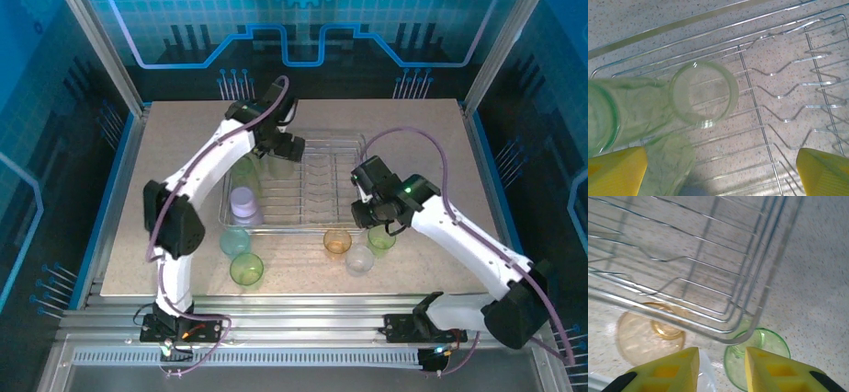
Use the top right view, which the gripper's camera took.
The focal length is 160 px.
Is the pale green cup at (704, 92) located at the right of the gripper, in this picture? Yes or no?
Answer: no
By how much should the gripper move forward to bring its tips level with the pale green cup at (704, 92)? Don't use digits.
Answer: one hundred eighty-three millimetres
